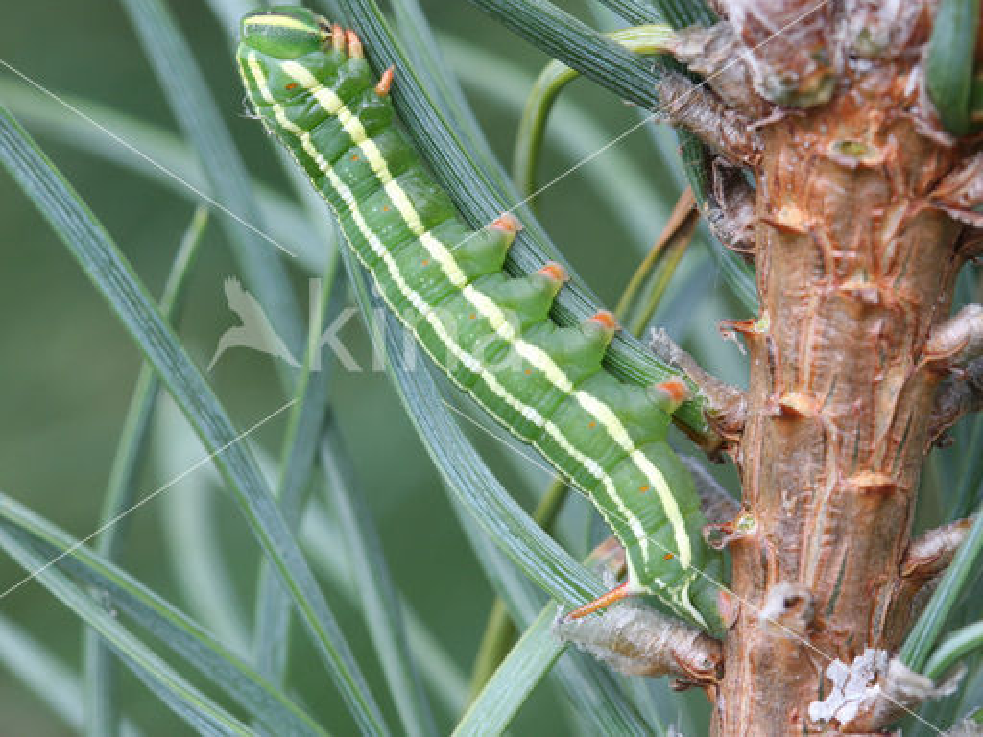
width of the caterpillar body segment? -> 7mm
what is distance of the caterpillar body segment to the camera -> 80mm
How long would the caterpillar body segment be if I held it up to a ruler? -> 34mm
